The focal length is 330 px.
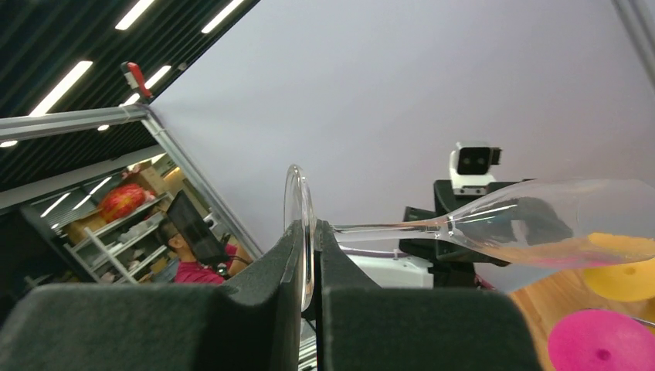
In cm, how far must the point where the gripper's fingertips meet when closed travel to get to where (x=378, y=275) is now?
41.6

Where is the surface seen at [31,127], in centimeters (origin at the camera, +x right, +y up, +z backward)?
(-51.3, 9.8, -57.5)

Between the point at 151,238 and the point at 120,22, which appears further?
the point at 151,238

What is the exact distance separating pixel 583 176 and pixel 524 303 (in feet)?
1.082

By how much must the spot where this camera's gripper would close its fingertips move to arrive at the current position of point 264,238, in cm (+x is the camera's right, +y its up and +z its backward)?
(-16.6, -13.8, -80.6)

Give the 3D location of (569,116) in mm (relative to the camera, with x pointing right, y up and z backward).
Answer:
(552, 152, -741)

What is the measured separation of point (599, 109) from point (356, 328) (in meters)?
0.941

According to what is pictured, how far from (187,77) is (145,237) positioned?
13.001ft

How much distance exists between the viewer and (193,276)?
4.892 ft

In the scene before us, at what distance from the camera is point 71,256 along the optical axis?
371.9 centimetres

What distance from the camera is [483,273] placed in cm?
88.6

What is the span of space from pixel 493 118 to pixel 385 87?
26.1 centimetres

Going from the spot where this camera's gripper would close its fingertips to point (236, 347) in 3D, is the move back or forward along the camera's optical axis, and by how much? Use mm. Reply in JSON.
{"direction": "back", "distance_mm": 106}

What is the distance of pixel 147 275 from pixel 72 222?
101.8 cm

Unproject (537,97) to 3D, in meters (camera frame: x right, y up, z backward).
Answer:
(0.480, 0.193, -0.740)

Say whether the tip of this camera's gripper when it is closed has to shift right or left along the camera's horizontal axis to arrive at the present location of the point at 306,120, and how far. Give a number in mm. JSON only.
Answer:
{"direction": "left", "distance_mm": 40}

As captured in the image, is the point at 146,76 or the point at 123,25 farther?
the point at 146,76

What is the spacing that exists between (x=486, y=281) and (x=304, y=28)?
797mm

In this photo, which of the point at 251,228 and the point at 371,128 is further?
the point at 251,228

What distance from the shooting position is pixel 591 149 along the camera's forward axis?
754 mm

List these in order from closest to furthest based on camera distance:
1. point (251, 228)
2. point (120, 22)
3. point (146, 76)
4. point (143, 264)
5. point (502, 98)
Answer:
point (502, 98), point (251, 228), point (120, 22), point (146, 76), point (143, 264)

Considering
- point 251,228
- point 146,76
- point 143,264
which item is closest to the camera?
point 251,228

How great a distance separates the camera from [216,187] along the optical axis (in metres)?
0.930

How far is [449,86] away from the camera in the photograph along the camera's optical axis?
2.498ft

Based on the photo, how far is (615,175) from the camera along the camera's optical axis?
30.07 inches

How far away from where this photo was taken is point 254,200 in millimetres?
925

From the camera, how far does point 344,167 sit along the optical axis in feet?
2.814
